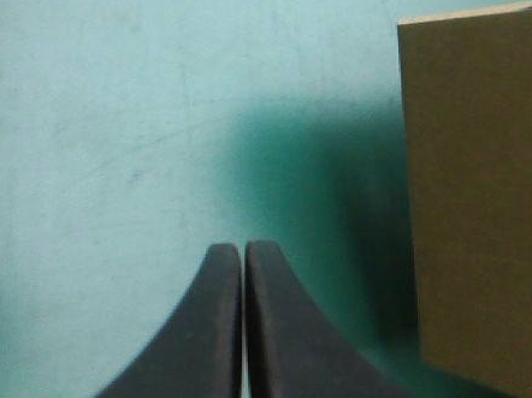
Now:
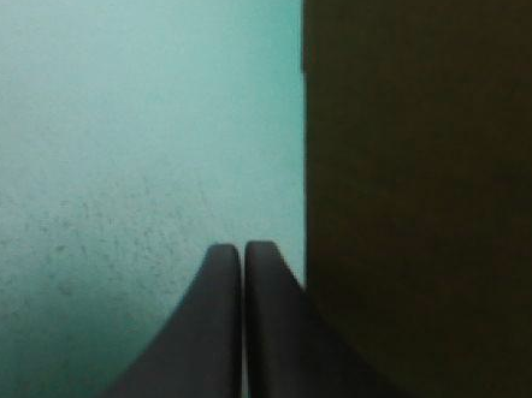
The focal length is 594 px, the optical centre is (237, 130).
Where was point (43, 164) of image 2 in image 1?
hidden
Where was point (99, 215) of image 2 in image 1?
hidden
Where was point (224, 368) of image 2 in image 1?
on the gripper
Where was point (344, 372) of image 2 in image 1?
on the gripper
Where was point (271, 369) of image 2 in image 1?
on the gripper
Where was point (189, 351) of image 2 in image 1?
on the gripper
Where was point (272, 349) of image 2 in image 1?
on the gripper
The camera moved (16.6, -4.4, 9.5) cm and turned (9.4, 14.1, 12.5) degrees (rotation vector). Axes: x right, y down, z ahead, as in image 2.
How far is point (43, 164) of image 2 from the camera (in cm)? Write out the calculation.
In image 1: hidden, so can't triangulate
Depth by eye: about 38.0 cm
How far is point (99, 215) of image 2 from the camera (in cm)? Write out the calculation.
In image 1: hidden, so can't triangulate
Depth by eye: about 38.6 cm
